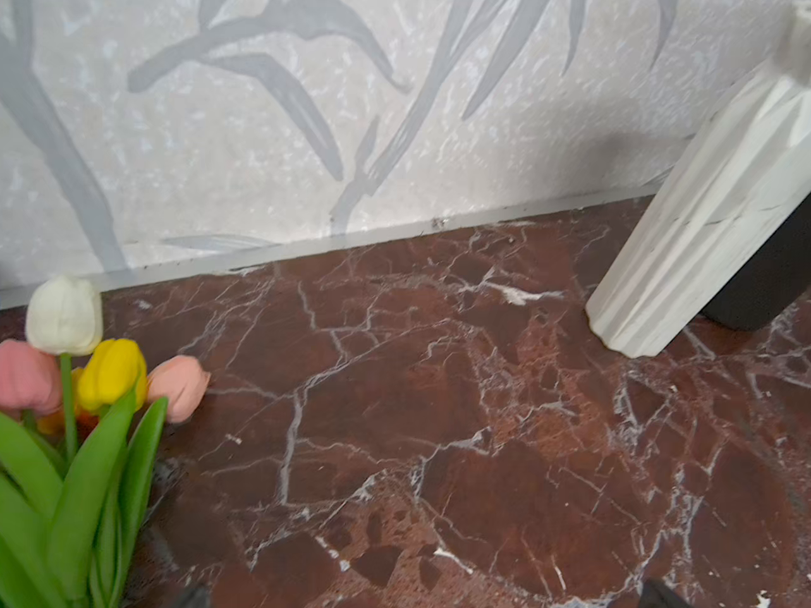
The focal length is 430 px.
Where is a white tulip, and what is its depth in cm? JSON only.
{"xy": [67, 304], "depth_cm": 24.7}
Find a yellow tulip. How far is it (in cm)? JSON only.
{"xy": [113, 375], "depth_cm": 25.2}
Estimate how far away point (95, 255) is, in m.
0.368
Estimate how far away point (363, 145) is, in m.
0.403
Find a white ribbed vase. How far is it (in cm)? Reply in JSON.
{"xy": [770, 143], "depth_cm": 26.0}
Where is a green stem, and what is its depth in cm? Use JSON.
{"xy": [67, 359], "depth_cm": 25.0}
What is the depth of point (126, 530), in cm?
24.0
